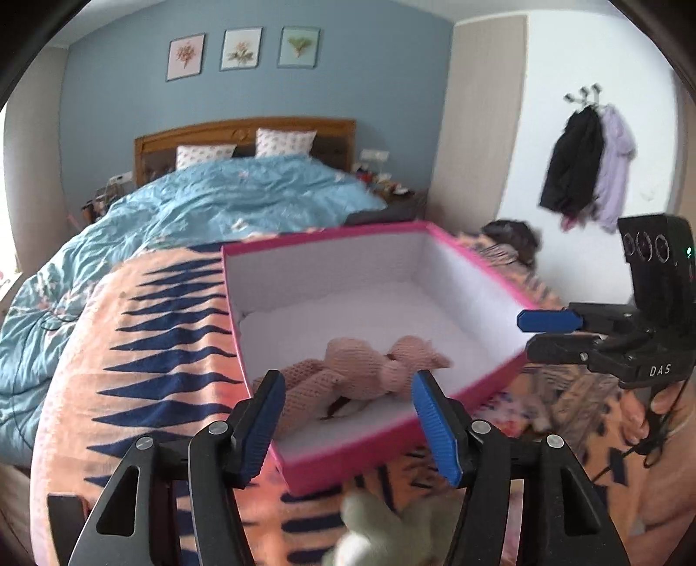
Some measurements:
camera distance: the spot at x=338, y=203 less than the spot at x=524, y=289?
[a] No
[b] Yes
a

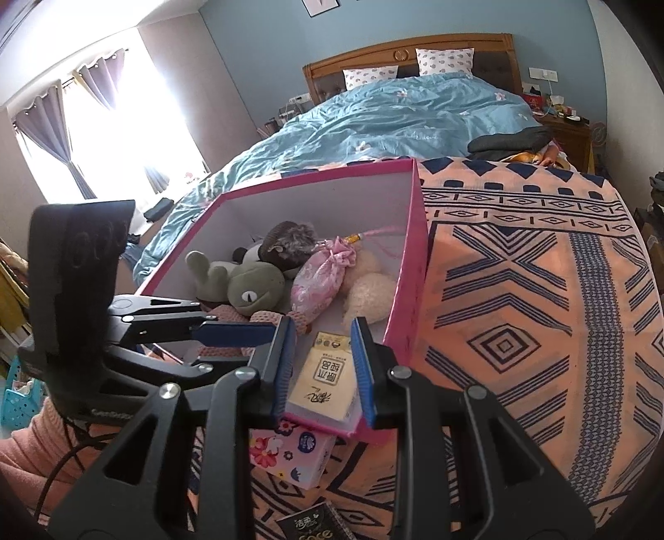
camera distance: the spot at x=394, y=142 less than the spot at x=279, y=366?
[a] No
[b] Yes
a

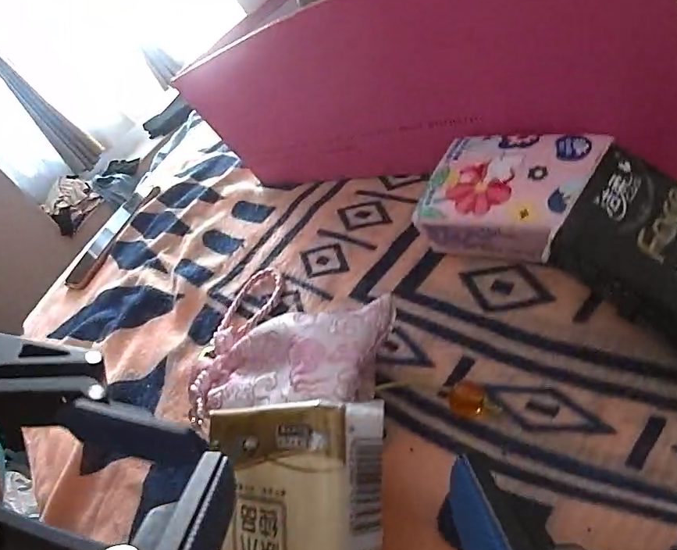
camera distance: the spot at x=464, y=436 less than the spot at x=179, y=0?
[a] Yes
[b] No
a

